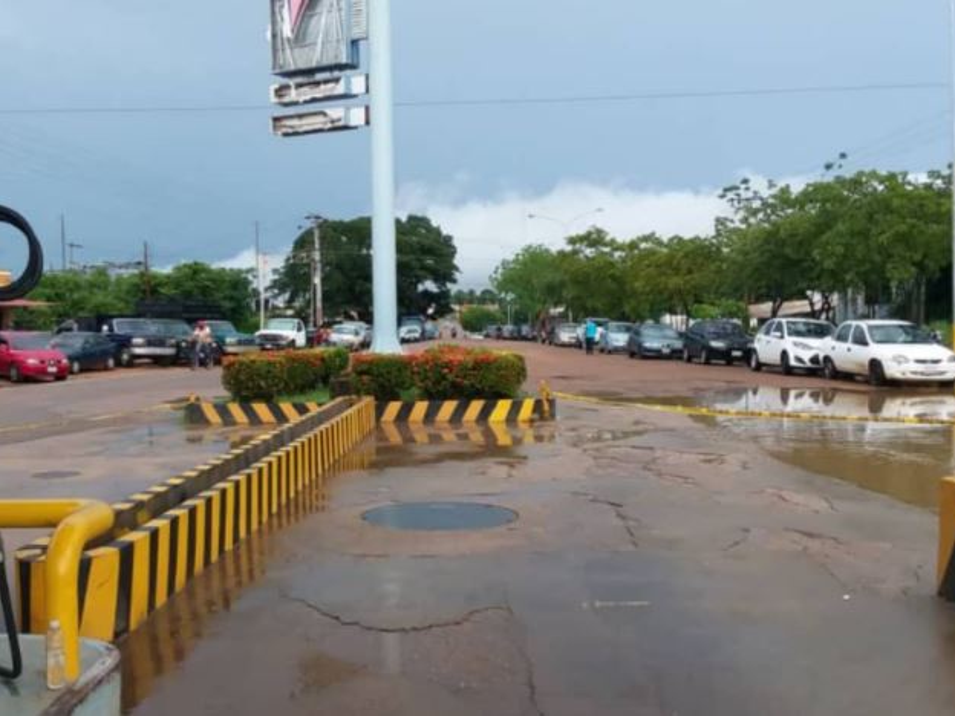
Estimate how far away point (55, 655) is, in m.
3.020
